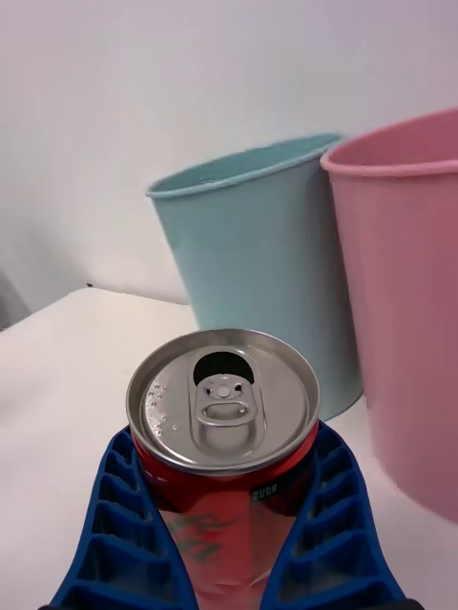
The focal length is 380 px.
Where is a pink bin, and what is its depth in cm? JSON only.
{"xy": [396, 206], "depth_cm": 15.3}
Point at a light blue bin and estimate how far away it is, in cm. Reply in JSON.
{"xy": [266, 238], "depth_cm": 24.7}
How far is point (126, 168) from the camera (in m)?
0.55
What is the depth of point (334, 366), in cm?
31.0
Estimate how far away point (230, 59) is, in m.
0.36
